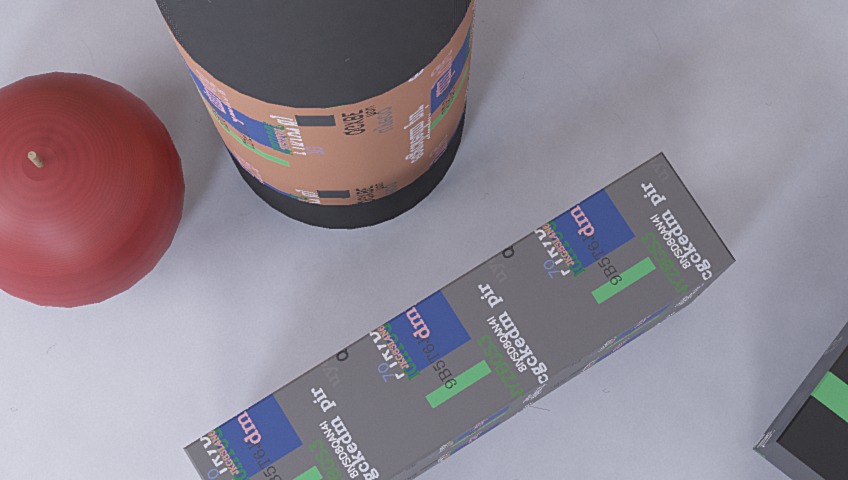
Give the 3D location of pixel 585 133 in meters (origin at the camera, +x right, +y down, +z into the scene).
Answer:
(0.058, -0.039, 0.568)

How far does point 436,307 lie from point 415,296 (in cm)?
8.8

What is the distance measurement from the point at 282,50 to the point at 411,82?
0.060 m

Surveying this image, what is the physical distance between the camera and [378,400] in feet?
1.518

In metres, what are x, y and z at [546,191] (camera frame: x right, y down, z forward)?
(0.044, -0.017, 0.564)

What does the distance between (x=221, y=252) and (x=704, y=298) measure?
172 mm

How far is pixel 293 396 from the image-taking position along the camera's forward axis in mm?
463

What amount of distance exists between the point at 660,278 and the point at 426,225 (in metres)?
0.116

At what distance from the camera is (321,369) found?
1.524ft

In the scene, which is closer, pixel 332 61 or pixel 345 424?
pixel 332 61

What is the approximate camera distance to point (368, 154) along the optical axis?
1.519 ft

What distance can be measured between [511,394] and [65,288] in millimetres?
150

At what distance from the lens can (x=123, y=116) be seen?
1.659 feet

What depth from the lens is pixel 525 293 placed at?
0.469 m

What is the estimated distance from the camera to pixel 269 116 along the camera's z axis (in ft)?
1.386

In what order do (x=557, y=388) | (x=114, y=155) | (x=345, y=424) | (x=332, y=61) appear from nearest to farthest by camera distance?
1. (x=332, y=61)
2. (x=345, y=424)
3. (x=114, y=155)
4. (x=557, y=388)

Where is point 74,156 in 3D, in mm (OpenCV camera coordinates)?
(-110, -26, 492)

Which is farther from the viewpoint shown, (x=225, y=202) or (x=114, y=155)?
(x=225, y=202)

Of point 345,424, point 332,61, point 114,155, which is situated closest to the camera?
point 332,61

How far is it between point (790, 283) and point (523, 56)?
0.126 m

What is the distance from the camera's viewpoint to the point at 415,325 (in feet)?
1.533

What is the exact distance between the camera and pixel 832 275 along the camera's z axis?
0.558 meters
